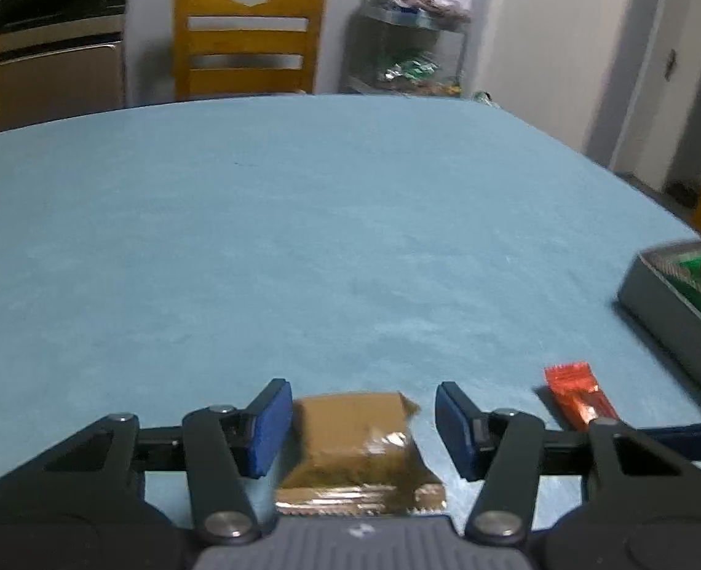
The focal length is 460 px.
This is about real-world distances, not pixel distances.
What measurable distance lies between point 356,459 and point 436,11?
4.566 feet

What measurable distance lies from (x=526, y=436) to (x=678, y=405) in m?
0.23

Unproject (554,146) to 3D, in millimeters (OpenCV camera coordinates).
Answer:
(296, -201, 587)

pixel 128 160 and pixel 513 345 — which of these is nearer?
pixel 513 345

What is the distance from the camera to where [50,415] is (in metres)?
0.18

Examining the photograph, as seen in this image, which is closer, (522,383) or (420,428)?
(420,428)

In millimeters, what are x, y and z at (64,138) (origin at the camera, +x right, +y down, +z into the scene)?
(-329, -165, 421)

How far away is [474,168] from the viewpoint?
0.47 meters

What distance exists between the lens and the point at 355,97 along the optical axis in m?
0.62

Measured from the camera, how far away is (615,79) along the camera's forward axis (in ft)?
6.56

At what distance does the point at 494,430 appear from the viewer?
10.4cm

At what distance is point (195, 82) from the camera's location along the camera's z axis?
3.693 feet

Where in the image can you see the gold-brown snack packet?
[358,449]

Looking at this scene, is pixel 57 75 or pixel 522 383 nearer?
pixel 522 383

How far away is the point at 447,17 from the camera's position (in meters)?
1.21

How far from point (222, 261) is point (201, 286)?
0.03 m

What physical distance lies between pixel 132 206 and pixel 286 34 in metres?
1.04

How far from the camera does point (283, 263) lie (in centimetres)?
29.5
